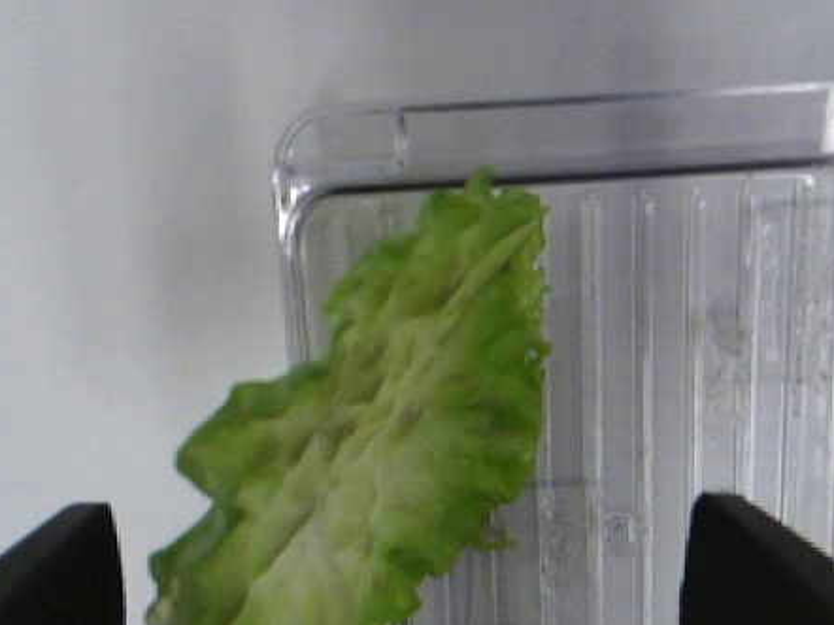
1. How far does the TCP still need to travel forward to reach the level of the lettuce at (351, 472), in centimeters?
3.6cm
